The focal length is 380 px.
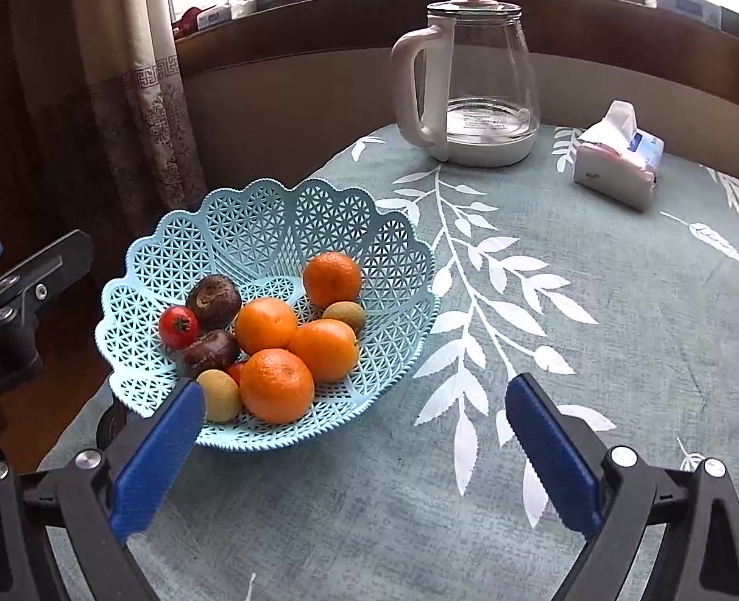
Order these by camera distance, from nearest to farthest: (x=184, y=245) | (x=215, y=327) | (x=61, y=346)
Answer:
1. (x=215, y=327)
2. (x=184, y=245)
3. (x=61, y=346)

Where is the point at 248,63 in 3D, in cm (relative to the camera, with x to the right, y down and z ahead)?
(-26.8, -52.5, 68.5)

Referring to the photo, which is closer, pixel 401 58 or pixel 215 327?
pixel 215 327

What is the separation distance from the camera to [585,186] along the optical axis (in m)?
0.353

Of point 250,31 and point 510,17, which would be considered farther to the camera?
point 250,31

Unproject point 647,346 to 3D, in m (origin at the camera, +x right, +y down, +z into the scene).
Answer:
(0.197, 0.036, 0.210)

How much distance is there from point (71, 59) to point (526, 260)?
135.4 centimetres

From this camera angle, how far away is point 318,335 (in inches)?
8.21

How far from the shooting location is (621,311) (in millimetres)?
234

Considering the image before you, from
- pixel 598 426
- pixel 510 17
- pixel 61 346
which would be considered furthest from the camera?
pixel 61 346

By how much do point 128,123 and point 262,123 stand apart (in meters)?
0.415

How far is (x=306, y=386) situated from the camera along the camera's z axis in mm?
188

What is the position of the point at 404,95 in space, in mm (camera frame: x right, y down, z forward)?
(37, -207, 340)

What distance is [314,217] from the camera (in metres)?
0.292

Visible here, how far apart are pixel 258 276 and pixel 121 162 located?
2.930ft

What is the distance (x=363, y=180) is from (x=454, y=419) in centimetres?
27.0

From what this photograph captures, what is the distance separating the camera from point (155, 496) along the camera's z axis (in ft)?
0.237

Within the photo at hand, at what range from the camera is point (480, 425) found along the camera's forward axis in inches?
7.78

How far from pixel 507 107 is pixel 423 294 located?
292 mm

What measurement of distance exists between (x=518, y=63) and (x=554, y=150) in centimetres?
13.3

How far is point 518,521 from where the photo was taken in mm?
156

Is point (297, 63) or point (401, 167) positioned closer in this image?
point (401, 167)

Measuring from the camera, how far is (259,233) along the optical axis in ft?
0.960
